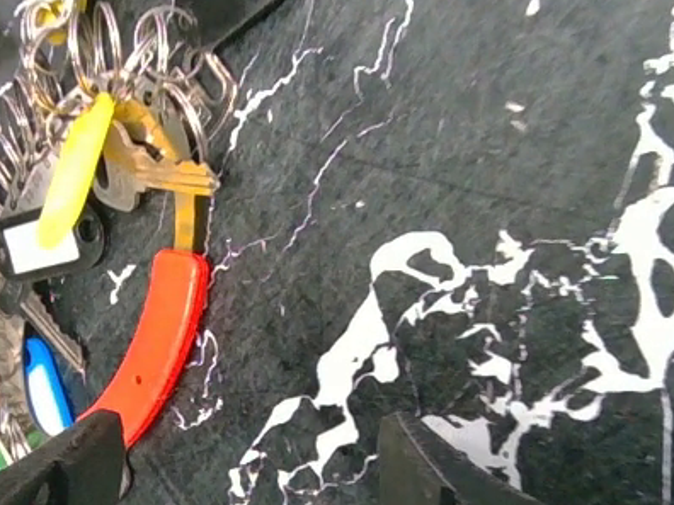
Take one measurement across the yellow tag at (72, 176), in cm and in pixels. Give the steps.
Real size ≈ 4.8 cm
Edge pixels: (49, 249), (101, 92)
Size in pixels = sqrt((101 - 49)^2 + (249 - 92)^2) = 165 px
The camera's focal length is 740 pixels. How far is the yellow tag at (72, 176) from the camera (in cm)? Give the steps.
Depth = focal length * real size / size in pixels = 740 * 4.8 / 165 = 21.5 cm
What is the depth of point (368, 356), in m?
0.167
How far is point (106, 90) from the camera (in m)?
0.209
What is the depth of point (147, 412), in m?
0.208
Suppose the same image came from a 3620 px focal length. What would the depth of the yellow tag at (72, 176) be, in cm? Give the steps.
Depth = focal length * real size / size in pixels = 3620 * 4.8 / 165 = 105.3 cm
